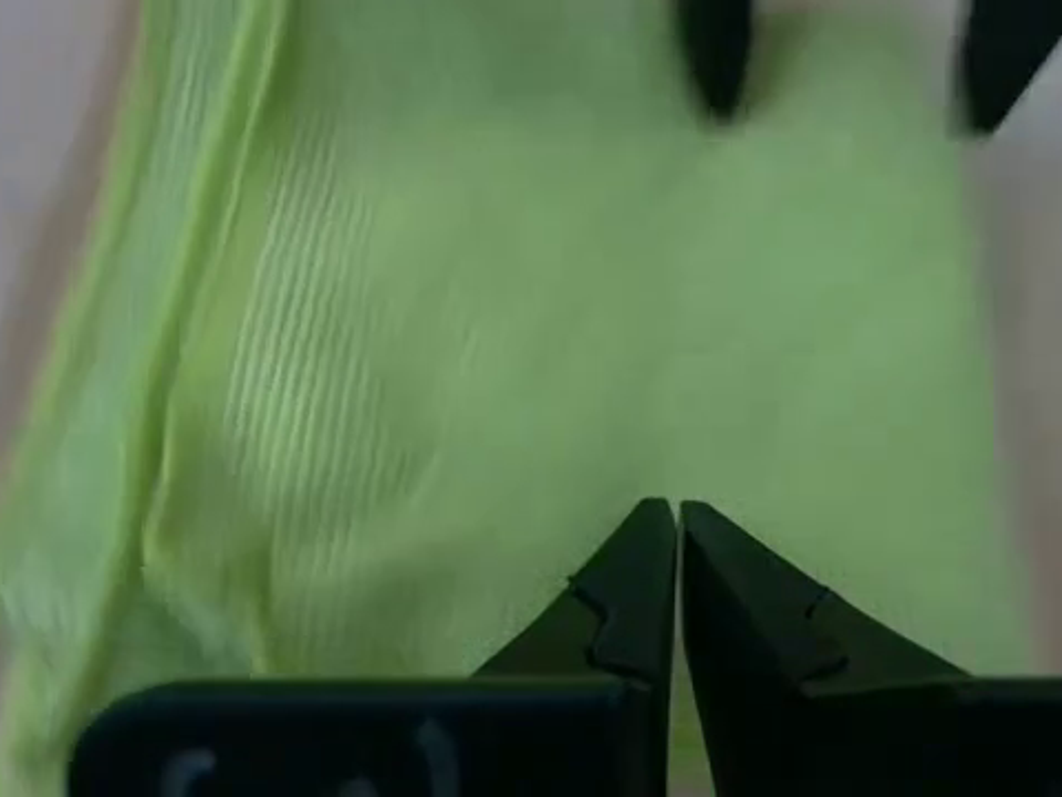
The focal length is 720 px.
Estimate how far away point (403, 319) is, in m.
0.117
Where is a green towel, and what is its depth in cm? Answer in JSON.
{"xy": [483, 302], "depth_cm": 12.3}
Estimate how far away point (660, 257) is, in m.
0.135
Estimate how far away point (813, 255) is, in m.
0.144
